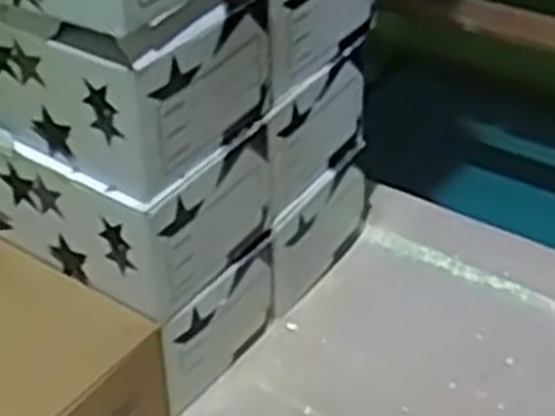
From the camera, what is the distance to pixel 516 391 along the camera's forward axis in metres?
0.718

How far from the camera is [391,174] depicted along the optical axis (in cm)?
124.5

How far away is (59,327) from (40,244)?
71 mm

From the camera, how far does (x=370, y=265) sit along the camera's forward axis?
2.656ft

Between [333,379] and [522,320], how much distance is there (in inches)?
5.88

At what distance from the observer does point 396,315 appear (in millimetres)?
766

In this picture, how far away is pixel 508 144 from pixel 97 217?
0.708m

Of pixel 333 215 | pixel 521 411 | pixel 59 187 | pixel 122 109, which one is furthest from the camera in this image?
pixel 333 215

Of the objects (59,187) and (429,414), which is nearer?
(59,187)

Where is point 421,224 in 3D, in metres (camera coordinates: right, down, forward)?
(0.118, 0.013, 0.851)

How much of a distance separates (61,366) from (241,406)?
0.151m

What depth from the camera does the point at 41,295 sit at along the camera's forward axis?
0.656m

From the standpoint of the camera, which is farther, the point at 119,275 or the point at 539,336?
the point at 539,336

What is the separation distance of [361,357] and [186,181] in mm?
208

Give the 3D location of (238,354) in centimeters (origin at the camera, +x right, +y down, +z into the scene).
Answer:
(-2.8, 10.5, 74.6)

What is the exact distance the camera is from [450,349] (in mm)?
745

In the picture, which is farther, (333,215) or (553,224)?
(553,224)

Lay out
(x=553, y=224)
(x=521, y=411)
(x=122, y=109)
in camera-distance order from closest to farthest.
1. (x=122, y=109)
2. (x=521, y=411)
3. (x=553, y=224)

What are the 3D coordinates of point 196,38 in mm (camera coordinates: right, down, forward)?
(-45, -94, 573)

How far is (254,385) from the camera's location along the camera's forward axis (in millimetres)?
728

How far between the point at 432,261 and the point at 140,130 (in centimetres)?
32.6

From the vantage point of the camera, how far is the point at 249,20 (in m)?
0.613

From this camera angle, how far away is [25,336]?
2.059 ft
